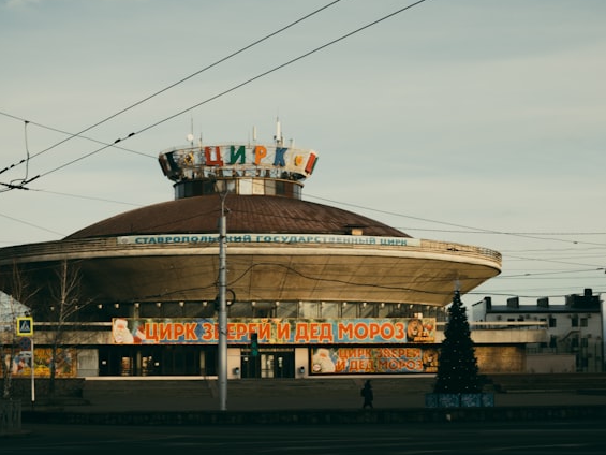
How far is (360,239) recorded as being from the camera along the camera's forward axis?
7526cm

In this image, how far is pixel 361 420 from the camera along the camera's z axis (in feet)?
133

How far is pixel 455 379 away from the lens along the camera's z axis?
48756 mm

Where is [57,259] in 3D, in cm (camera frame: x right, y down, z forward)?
(-1727, 223, 7567)

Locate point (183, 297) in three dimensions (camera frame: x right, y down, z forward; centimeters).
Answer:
(-855, 506, 7720)

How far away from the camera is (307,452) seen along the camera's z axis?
24.1 m

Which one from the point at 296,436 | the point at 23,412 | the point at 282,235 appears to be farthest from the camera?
the point at 282,235

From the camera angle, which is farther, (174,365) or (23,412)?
(174,365)

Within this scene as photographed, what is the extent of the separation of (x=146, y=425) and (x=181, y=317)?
120 ft

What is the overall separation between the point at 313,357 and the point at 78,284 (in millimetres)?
17849

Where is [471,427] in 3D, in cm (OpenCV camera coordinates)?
(561, 666, 3559)

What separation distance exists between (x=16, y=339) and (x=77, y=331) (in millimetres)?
3995

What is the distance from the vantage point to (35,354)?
7370cm

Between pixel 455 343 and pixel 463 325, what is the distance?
985 millimetres

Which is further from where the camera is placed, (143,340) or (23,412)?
(143,340)

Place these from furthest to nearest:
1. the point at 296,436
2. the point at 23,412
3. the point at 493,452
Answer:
the point at 23,412, the point at 296,436, the point at 493,452

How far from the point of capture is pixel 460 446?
25283mm

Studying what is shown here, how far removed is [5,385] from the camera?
5890 cm

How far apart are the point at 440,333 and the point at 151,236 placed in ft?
72.8

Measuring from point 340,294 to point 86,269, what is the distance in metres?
18.5

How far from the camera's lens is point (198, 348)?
76.0 meters

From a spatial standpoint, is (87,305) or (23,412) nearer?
(23,412)

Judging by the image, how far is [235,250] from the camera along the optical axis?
7301 centimetres
